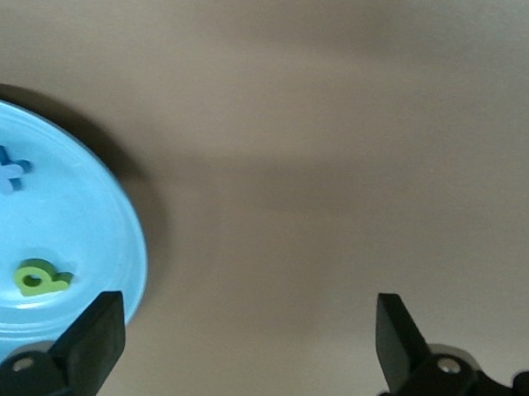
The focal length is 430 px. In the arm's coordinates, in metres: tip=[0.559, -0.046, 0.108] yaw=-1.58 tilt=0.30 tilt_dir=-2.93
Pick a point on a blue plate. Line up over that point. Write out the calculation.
Blue plate: at (124, 229)
Going straight down, the gripper lands at: (247, 186)
Gap right in the picture ≈ -0.078 m
Gap up in the picture ≈ -0.022 m
Picture right, in the arm's axes = (cos(yaw), sin(yaw)) = (cos(-1.58), sin(-1.58)) = (-0.009, -1.000)
Picture up, in the arm's axes = (-sin(yaw), cos(yaw)) = (1.000, -0.009)
Move = gap right × picture right + gap up × picture up = -0.078 × (-0.009, -1.000) + (-0.022) × (1.000, -0.009) = (-0.021, 0.078) m
New position = tip + move = (0.559, -0.046) + (-0.021, 0.078) = (0.538, 0.032) m
Distance to move = √((-0.021)² + 0.078²) = 0.081 m
Lined up before moving (within 0.02 m)? 0.081 ≥ 0.02, so no
